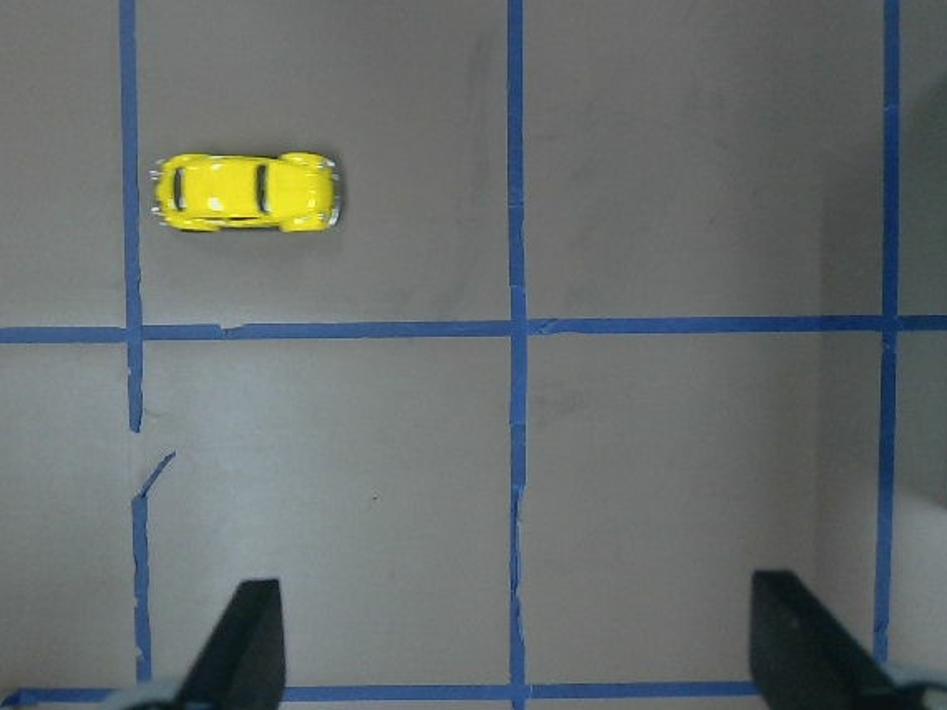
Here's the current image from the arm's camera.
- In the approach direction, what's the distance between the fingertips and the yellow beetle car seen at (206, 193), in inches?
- ~12.6 in
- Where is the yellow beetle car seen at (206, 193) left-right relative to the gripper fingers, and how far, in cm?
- left 16.3 cm
